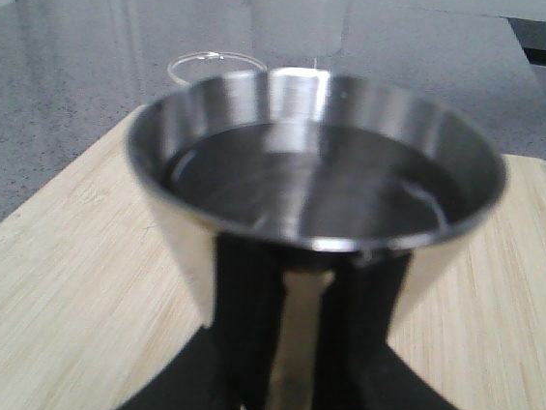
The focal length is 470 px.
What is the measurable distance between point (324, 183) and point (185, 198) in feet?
0.109

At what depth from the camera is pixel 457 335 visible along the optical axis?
187 millimetres

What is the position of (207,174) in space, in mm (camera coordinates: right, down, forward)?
(-14, -7, 103)

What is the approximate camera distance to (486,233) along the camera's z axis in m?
0.238

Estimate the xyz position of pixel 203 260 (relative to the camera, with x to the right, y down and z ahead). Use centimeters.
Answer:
(-0.9, 0.7, 6.1)

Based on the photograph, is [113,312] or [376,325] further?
[113,312]

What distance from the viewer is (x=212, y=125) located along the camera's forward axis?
10.4cm

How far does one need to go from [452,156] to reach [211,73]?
1.233 feet

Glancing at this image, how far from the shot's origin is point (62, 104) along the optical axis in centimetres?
38.2

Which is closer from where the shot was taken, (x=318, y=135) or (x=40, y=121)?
(x=318, y=135)

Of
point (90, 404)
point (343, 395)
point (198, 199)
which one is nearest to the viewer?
point (343, 395)

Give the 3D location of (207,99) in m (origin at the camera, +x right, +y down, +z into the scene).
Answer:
(-0.014, -0.023, 0.101)

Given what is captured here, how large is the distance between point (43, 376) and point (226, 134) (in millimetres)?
118

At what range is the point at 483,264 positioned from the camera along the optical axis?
0.721 feet

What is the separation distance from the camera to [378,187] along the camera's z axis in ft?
0.353

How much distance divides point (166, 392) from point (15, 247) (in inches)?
7.26

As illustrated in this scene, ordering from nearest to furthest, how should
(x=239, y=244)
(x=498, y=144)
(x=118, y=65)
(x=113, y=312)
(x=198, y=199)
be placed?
(x=239, y=244), (x=198, y=199), (x=113, y=312), (x=498, y=144), (x=118, y=65)

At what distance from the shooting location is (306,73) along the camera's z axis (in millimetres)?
108

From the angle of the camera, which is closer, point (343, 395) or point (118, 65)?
point (343, 395)

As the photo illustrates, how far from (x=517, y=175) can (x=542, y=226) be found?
0.050 meters

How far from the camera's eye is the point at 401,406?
0.064 m

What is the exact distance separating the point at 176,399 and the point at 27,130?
336mm

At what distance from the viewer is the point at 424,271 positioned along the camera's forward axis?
2.57 inches
